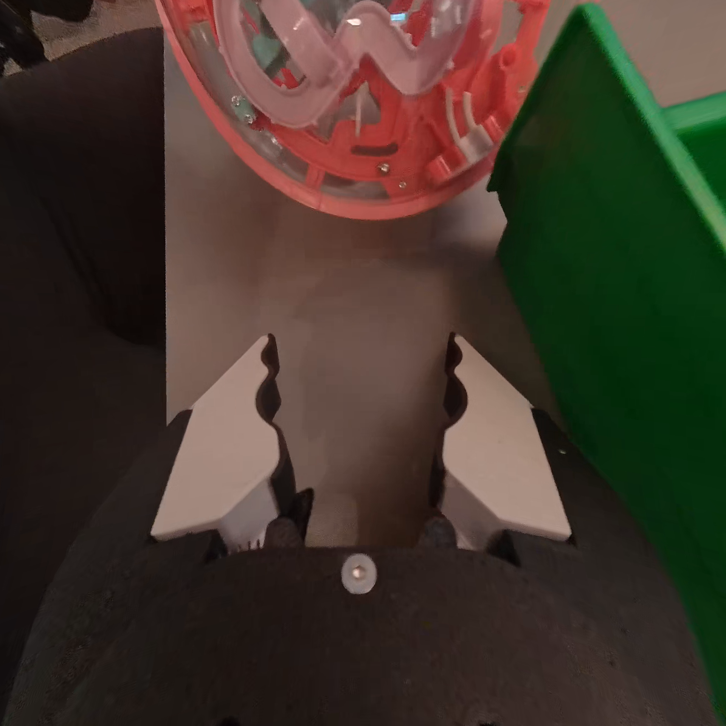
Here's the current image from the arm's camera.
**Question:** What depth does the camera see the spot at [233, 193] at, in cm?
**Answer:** About 19.8 cm.

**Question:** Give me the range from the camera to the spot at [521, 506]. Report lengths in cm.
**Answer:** Close to 6.4 cm.

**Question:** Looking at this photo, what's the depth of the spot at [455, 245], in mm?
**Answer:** 175 mm or so.

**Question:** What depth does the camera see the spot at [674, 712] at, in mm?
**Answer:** Maybe 40 mm.

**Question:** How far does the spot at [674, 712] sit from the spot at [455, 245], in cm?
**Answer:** 17.7 cm or so.

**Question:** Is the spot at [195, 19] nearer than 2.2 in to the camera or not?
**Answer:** no

